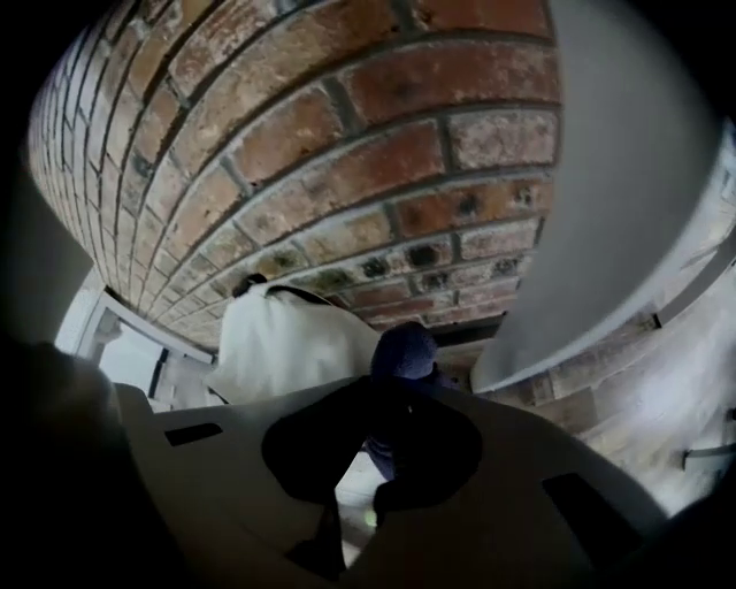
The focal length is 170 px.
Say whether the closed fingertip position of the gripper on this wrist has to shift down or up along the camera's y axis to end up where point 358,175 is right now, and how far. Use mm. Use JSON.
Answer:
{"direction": "up", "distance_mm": 158}

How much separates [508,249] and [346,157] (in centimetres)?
21.9

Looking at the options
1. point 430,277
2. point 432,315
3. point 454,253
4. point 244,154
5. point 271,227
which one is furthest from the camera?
point 432,315

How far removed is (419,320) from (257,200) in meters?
0.337

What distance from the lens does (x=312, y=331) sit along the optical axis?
0.146 meters

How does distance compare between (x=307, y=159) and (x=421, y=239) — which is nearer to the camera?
(x=307, y=159)

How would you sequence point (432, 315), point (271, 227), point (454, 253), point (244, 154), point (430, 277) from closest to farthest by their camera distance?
1. point (244, 154)
2. point (271, 227)
3. point (454, 253)
4. point (430, 277)
5. point (432, 315)

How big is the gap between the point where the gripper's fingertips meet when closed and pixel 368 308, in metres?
0.218

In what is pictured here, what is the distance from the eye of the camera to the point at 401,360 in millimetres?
105

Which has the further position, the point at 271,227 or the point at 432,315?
the point at 432,315

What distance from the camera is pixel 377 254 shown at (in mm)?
213

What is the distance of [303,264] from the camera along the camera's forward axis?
22.8 cm

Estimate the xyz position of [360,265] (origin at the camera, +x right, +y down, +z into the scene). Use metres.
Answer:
(-0.017, -0.039, 0.229)

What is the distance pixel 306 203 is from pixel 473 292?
278mm

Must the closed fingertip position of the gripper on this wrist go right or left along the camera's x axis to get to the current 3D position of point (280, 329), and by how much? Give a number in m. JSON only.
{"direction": "left", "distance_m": 0.075}

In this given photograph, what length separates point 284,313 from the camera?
0.487ft

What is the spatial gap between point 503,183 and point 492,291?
19.2cm

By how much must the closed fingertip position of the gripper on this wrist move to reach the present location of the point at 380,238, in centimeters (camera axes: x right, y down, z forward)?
(1.5, -11.7, 8.6)

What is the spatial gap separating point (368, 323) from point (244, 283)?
0.846 feet

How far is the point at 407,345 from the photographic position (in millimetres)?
107

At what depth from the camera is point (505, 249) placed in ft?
0.630

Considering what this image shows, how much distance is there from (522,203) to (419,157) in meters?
0.124

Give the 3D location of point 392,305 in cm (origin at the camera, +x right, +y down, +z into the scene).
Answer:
(3.5, 2.0, 31.0)

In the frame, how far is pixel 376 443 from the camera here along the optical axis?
9.3cm

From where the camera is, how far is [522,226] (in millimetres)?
161

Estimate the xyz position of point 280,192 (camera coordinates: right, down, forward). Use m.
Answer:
(-0.092, -0.100, 0.145)

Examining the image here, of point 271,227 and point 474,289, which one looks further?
point 474,289
